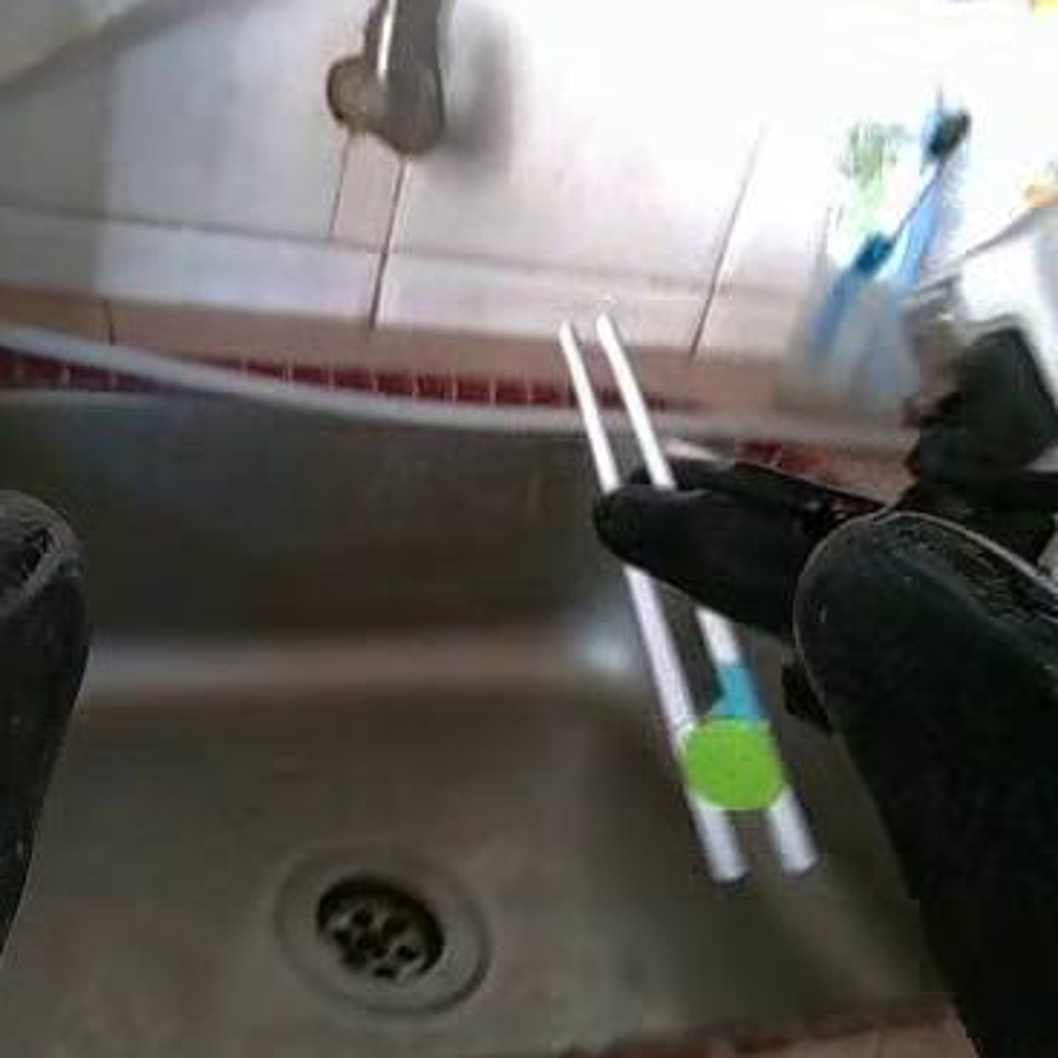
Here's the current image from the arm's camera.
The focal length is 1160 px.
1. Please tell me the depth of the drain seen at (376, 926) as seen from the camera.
around 45.0 cm
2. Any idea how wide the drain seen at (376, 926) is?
around 8.2 cm
